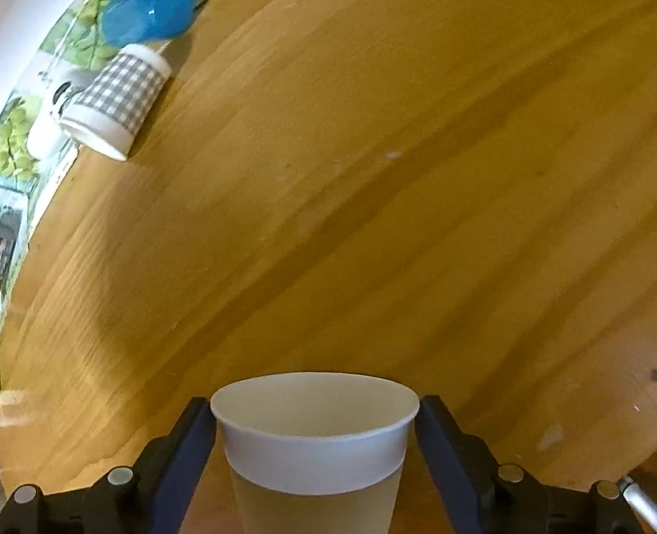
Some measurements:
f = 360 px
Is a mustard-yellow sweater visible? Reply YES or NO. NO
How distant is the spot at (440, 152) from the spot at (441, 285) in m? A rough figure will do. ~0.06 m
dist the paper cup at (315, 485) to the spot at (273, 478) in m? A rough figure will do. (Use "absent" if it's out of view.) ~0.01 m
